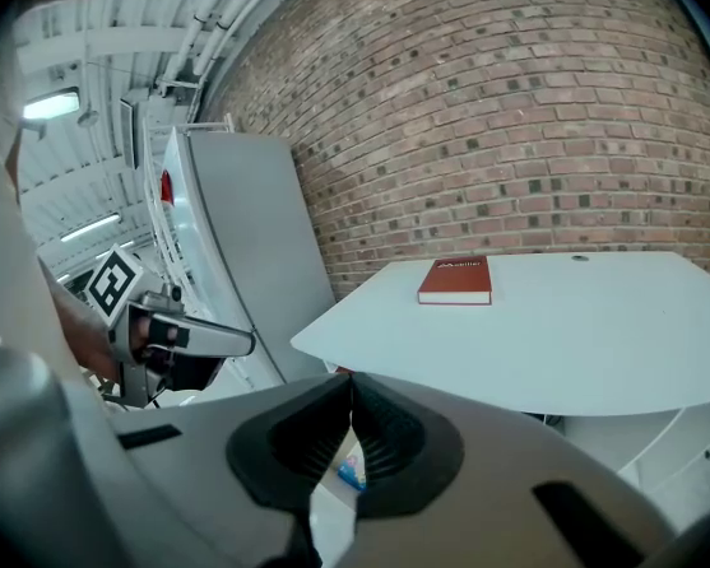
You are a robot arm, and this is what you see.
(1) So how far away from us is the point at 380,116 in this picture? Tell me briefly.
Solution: Looks like 24.9in.
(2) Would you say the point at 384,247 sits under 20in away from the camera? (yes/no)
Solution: no
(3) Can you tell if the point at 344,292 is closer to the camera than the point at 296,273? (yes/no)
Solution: no
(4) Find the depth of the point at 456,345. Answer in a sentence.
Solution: I'd say 12.1in.
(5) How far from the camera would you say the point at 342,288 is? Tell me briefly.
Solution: Maybe 45.9in.
